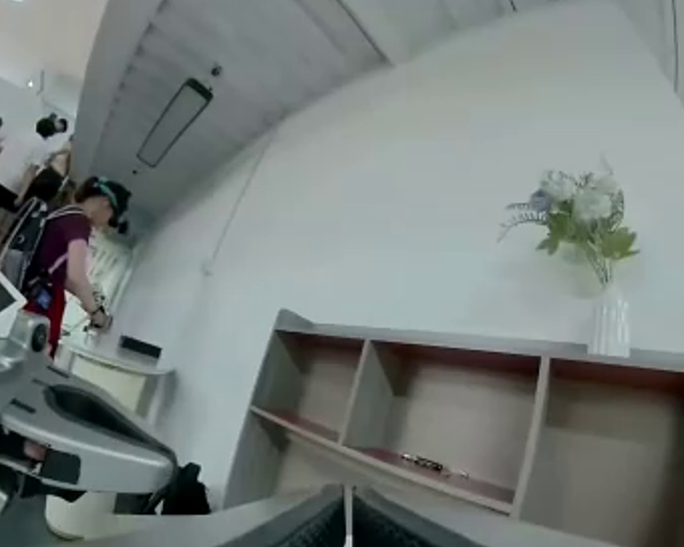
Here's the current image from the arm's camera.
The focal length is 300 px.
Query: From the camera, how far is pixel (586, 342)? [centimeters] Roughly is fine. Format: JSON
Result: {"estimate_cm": 44}
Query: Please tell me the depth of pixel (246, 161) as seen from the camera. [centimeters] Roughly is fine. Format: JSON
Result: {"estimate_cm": 224}
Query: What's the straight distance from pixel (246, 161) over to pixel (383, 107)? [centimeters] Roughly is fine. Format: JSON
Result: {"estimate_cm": 128}
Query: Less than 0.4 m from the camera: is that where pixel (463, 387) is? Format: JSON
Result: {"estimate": false}
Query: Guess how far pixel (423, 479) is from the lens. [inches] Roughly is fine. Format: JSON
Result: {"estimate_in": 15}
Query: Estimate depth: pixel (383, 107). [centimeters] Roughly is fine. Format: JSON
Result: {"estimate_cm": 133}
